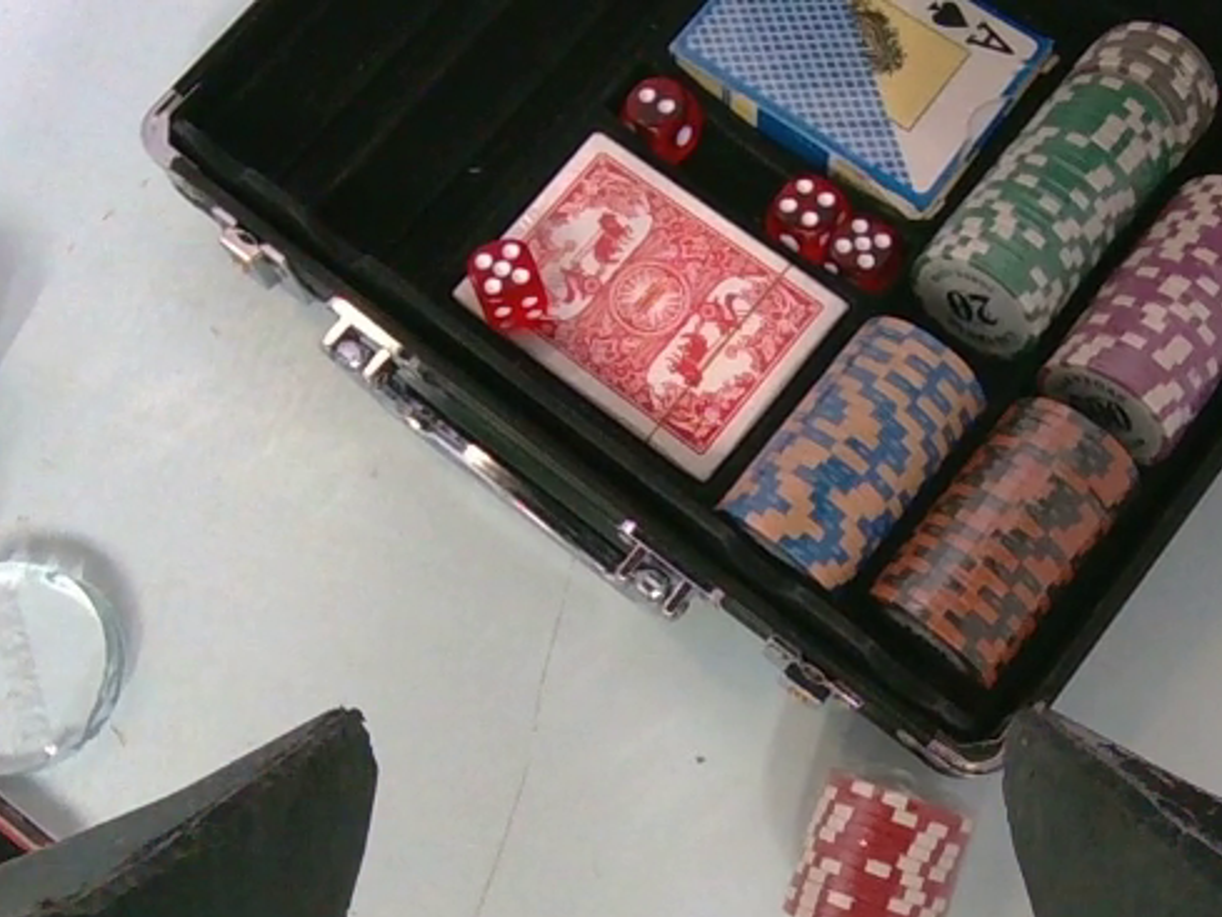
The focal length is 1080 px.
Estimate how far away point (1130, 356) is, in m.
0.267
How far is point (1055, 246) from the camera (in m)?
0.275
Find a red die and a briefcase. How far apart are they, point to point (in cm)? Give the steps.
Red die: at (665, 113), depth ~ 30.8 cm
Briefcase: at (371, 131), depth ~ 31.4 cm
Offset across the image ~ 8.7 cm
Depth offset = 31.4 - 30.8 = 0.6 cm
Distance = sqrt(offset across the image**2 + depth offset**2) = sqrt(8.7**2 + 0.6**2) = 8.7 cm
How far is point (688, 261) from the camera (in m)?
0.300
